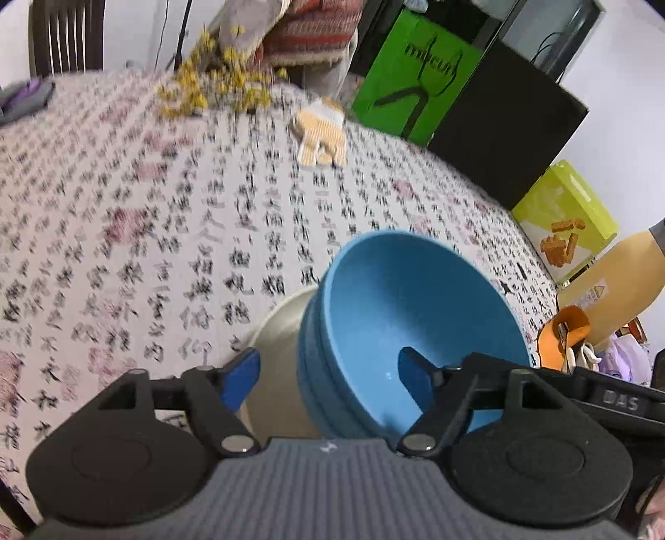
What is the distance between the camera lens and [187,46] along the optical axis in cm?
120.8

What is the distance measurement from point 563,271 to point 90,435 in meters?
0.735

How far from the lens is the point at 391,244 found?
0.593ft

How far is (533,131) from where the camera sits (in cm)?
52.1

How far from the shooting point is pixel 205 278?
0.264 m

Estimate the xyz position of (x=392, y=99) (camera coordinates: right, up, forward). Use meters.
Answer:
(0.130, 0.366, 0.559)

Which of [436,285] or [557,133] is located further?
[557,133]

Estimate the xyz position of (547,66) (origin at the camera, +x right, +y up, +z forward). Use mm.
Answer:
(1859, 1798, 1691)

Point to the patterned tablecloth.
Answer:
(166, 232)

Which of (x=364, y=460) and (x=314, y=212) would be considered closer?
(x=364, y=460)

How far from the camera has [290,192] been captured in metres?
0.379

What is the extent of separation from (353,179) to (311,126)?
12.7 cm

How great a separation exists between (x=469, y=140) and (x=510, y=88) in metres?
0.164

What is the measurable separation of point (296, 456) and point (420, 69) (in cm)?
65.8

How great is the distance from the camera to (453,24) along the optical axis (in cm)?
248.9

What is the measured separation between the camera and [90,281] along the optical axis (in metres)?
0.213

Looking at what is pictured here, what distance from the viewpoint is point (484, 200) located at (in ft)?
2.029
